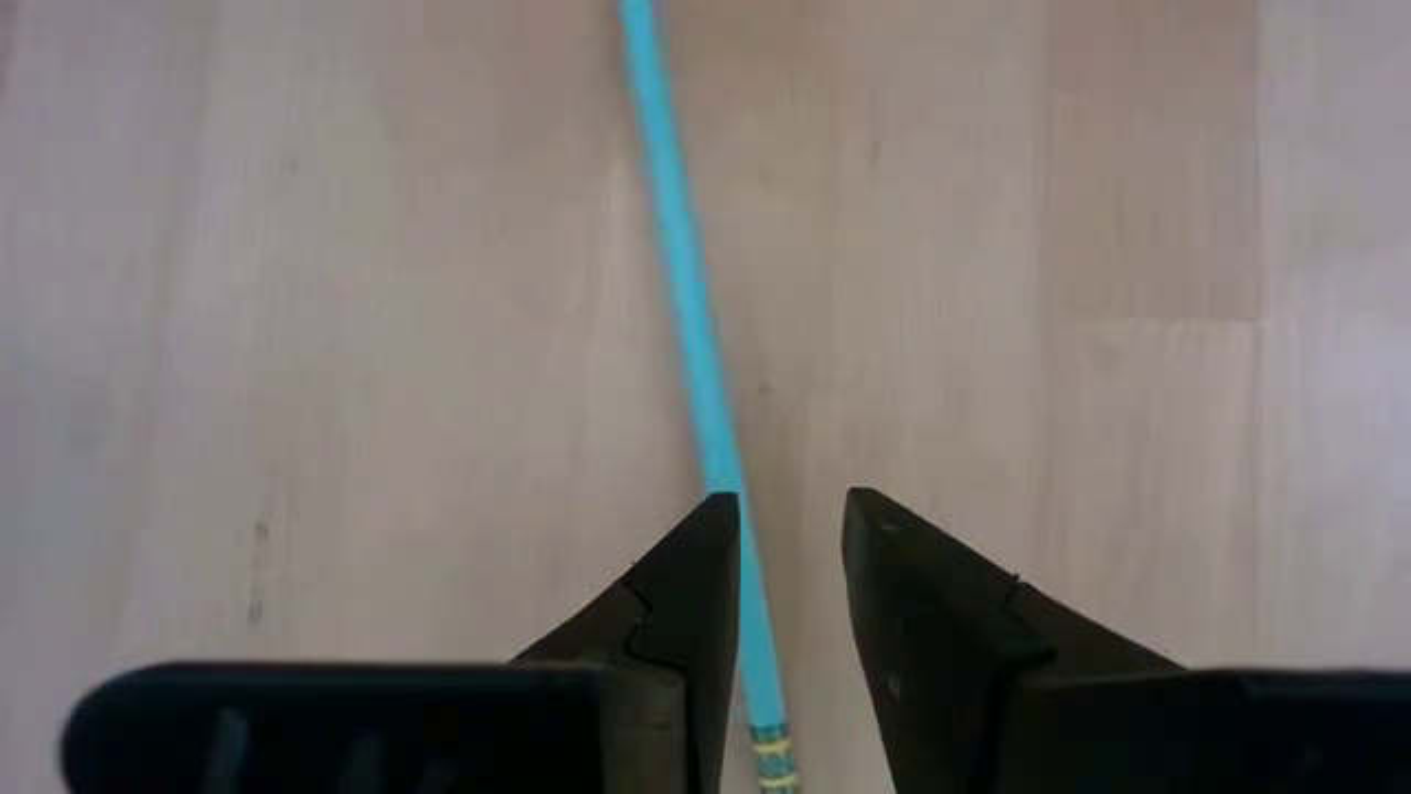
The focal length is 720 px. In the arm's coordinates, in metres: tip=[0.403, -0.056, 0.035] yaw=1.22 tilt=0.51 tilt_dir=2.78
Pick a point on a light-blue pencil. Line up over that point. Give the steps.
Light-blue pencil: at (722, 473)
Spot straight below the gripper: (761, 527)
Offset right in the picture ≈ -0.008 m
Offset up in the picture ≈ 0.011 m
Picture right, in the arm's axes = (cos(yaw), sin(yaw)) = (cos(1.22), sin(1.22)) = (0.344, 0.939)
Picture up, in the arm's axes = (-sin(yaw), cos(yaw)) = (-0.939, 0.344)
Move = offset right * picture right + offset up * picture up = -0.008 * (0.344, 0.939) + 0.011 * (-0.939, 0.344) = (-0.013, -0.004) m
Target = tip + move = (0.403, -0.056) + (-0.013, -0.004) = (0.390, -0.060) m
Distance to move = sqrt((-0.013)^2 + (-0.004)^2) = 0.014 m
Lined up to begin with (within 0.02 m)? 0.014 < 0.02, so yes
